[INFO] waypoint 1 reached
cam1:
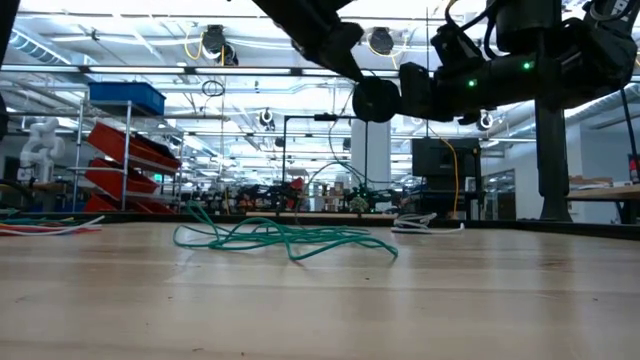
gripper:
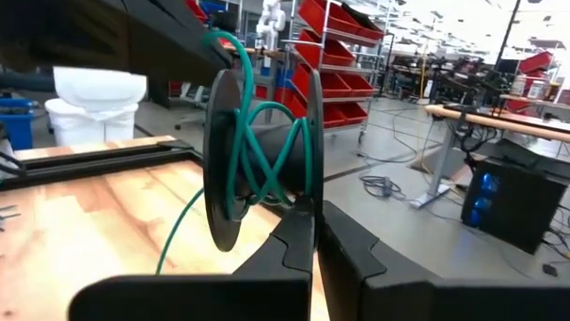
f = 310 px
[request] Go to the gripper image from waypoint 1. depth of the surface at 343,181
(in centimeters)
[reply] Approx. 269.2 centimeters.
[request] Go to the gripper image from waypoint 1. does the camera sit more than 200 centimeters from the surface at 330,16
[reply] Yes.
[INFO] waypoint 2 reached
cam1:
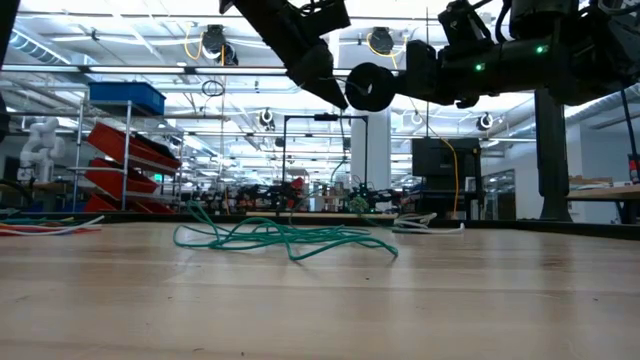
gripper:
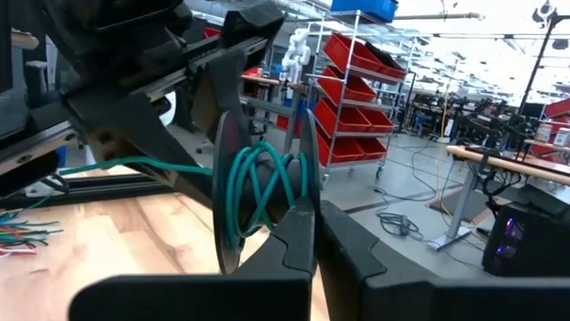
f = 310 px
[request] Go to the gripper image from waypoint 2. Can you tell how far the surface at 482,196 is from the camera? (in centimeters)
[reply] Approx. 262.6 centimeters.
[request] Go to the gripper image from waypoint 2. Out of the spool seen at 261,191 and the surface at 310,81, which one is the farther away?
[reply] The surface at 310,81.
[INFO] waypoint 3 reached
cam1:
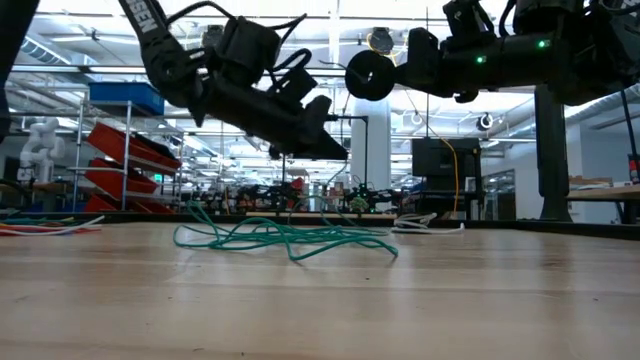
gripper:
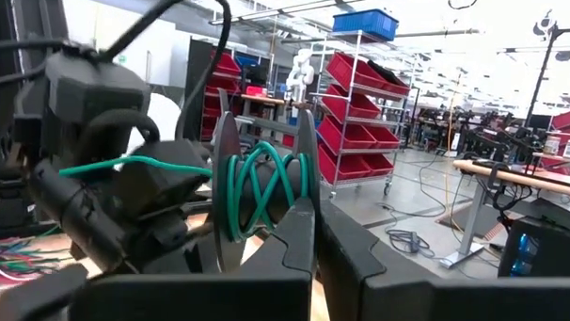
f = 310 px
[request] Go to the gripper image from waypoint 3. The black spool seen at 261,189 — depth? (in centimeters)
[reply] Approx. 11.4 centimeters.
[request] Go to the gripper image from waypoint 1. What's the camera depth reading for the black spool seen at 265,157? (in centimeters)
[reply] Approx. 11.7 centimeters.
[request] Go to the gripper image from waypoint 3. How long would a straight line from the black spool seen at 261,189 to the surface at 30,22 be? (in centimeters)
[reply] Approx. 33.3 centimeters.
